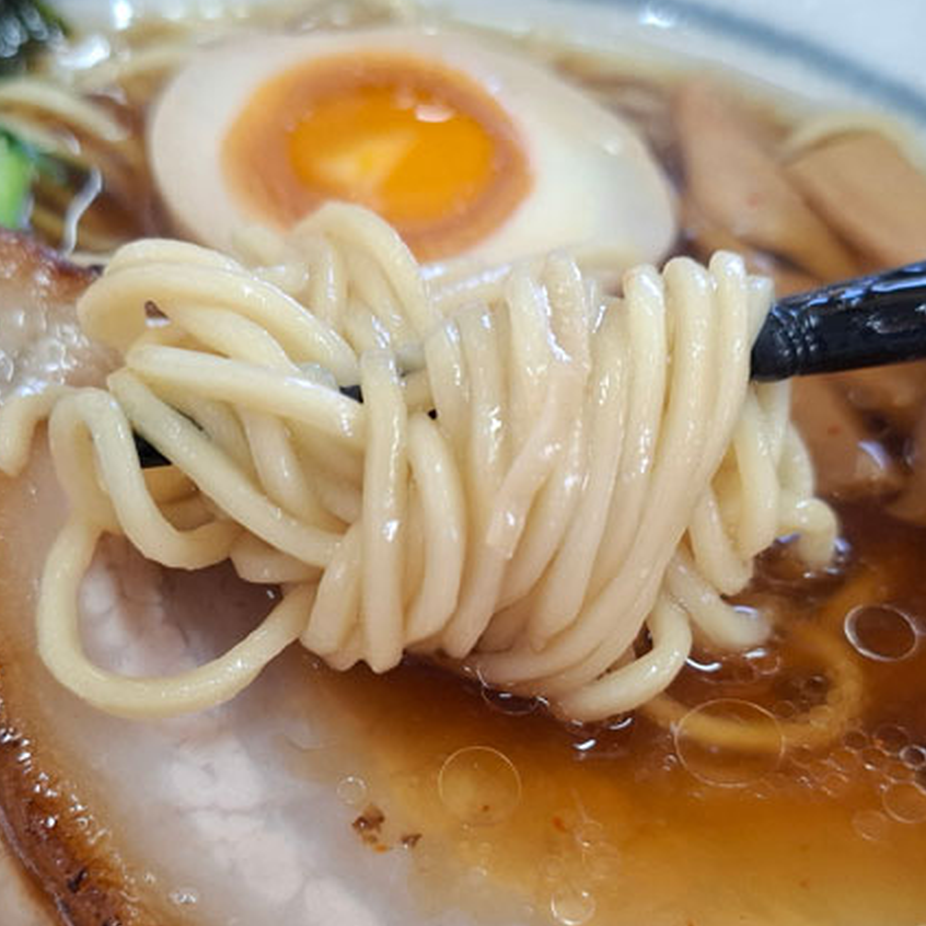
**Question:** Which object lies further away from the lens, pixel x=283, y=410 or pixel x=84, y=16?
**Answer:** I'd go with pixel x=84, y=16.

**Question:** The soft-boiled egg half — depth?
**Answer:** That's 192 mm.

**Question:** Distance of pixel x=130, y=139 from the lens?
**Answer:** 200 mm, roughly.

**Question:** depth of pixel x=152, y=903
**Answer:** 123 mm from the camera.

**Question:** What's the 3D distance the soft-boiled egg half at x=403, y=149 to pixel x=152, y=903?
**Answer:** 95 mm

